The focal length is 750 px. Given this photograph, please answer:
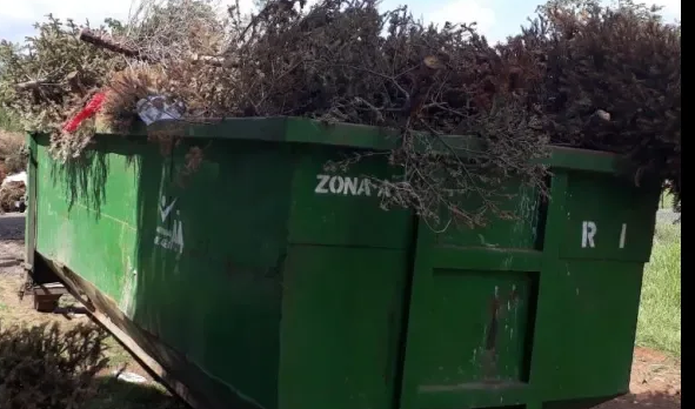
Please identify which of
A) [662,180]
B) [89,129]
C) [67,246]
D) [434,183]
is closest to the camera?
[434,183]

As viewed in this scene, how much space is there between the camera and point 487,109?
295cm

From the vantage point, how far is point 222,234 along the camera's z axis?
325 cm

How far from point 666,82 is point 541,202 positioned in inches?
28.9

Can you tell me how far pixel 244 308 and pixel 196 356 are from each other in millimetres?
646

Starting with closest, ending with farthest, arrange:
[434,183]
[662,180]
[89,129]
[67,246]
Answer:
[434,183] → [662,180] → [89,129] → [67,246]

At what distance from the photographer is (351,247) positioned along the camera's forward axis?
283cm

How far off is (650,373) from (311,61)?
5605 mm

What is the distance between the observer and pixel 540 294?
3.20 m

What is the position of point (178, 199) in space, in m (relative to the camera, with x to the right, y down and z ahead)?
(-0.85, -0.03, 3.73)

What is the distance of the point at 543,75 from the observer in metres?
3.39

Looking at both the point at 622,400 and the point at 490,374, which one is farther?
the point at 622,400

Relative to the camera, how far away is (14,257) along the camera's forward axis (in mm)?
10612

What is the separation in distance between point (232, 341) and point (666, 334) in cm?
650

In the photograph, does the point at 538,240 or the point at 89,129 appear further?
the point at 89,129

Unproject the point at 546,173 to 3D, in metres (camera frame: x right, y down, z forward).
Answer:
(0.80, -0.13, 3.02)

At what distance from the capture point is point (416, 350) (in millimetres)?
2978

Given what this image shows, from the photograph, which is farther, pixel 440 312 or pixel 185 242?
pixel 185 242

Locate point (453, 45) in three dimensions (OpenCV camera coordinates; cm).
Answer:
(44, -67, 312)

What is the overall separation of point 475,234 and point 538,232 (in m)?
0.32

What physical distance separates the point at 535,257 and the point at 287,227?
1112mm

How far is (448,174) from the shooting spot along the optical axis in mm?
2864

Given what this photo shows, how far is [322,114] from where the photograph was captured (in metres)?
2.87
